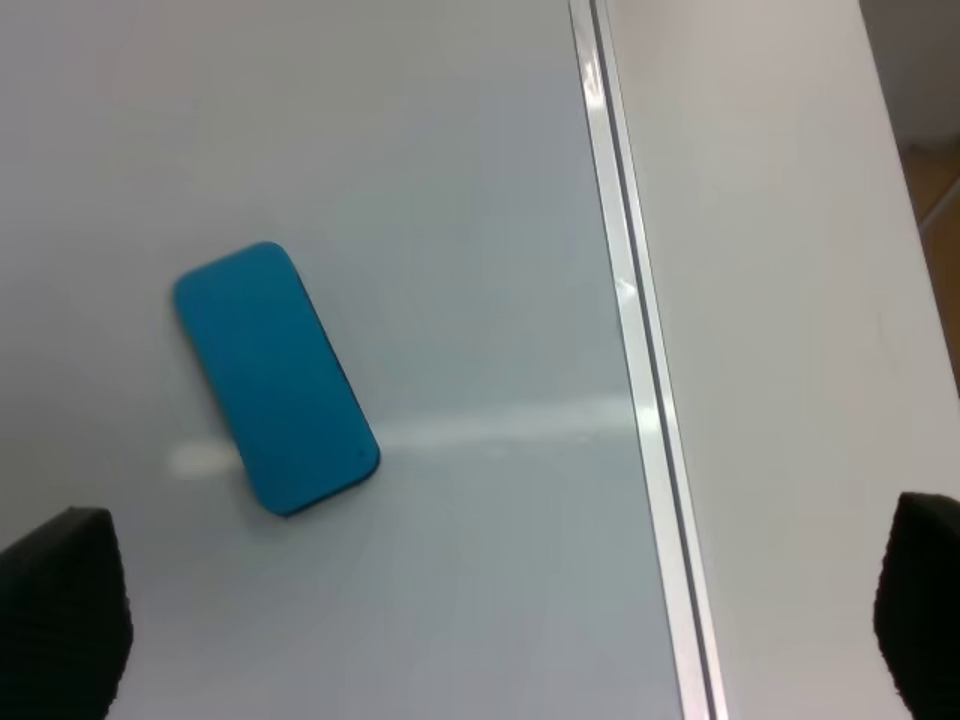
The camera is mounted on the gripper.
The whiteboard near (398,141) lies ahead of the gripper tips, along the gripper axis, by 33.8 cm.
Centering the claw on the whiteboard means moving it 3.2 cm left and 0.3 cm up.
